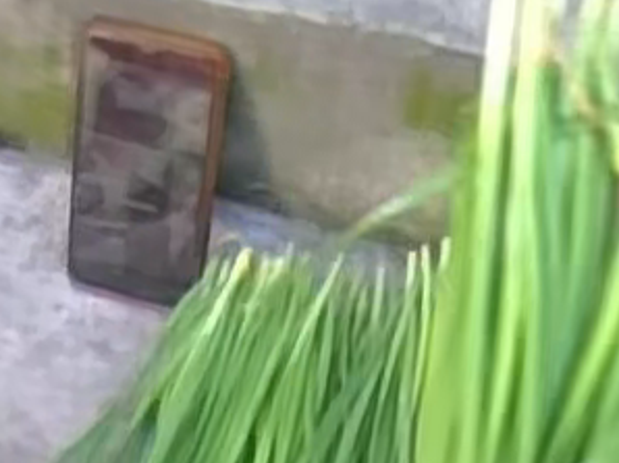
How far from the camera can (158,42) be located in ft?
2.226

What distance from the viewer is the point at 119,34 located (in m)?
0.681

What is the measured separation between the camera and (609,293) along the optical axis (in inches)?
13.36

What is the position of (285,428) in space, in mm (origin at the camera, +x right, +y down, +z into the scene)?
(-12, 98, 689)

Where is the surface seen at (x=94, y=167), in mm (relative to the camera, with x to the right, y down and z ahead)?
(-113, -34, 728)

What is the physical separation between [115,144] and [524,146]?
410 mm

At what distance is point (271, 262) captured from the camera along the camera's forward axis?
0.736 metres

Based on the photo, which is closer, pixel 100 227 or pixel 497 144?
pixel 497 144

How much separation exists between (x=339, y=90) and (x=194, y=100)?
0.238 feet

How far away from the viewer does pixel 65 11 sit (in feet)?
2.269

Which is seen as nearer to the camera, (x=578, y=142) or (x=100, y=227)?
(x=578, y=142)

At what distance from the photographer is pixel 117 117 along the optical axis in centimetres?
70.9

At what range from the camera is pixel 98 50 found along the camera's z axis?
2.269 ft

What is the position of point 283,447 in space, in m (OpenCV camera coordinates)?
(-0.013, 0.107, 0.685)

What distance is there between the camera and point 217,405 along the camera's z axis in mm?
693

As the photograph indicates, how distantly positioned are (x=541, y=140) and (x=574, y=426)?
0.069 m

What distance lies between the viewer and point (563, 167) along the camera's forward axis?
0.344m

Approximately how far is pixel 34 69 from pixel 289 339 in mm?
200
